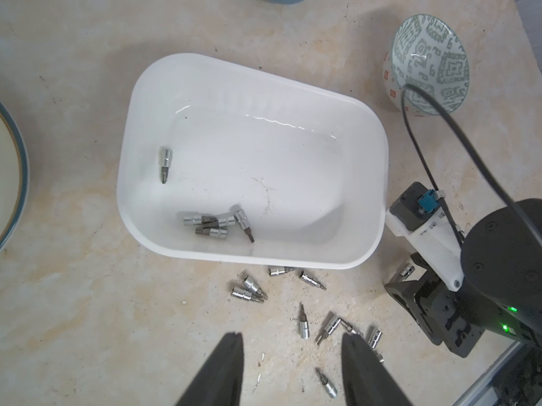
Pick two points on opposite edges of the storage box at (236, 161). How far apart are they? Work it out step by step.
Physical span ≈ 25.1 cm
Endpoints: (121, 147), (387, 181)
Apparent span = √((387 − 121)² + (181 − 147)²) = 268 px
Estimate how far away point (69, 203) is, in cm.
23.7
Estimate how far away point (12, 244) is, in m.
0.22
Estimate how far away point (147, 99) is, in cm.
22.8
